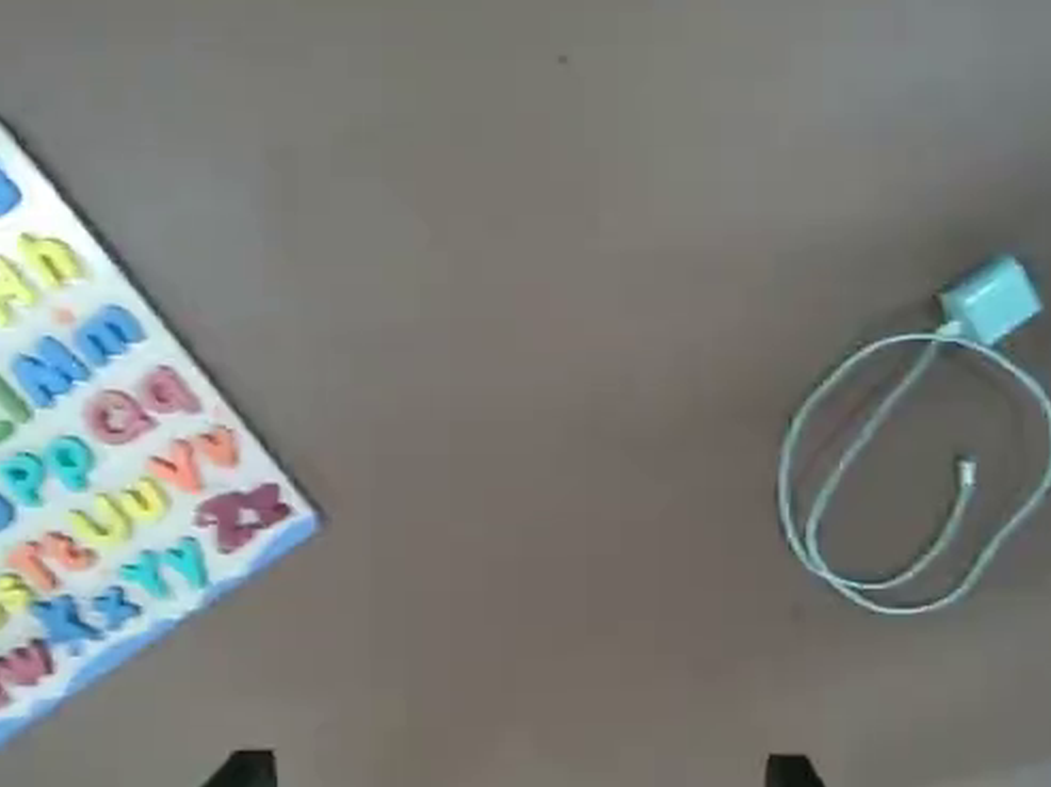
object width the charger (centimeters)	19.7
